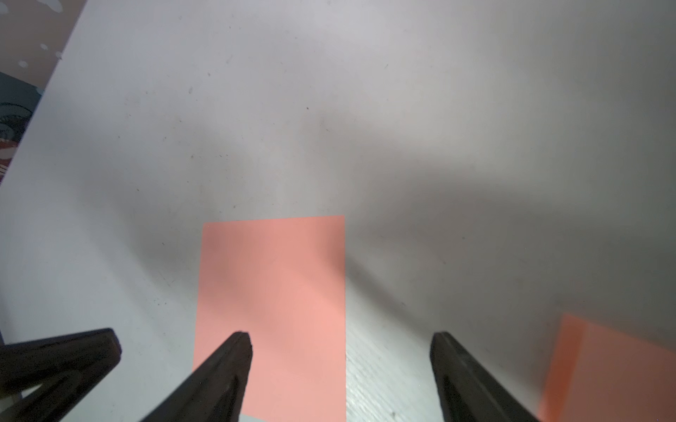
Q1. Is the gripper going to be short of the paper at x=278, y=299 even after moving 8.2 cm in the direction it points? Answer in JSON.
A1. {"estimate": false}

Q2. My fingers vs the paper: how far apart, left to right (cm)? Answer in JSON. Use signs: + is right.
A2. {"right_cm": -4.0}

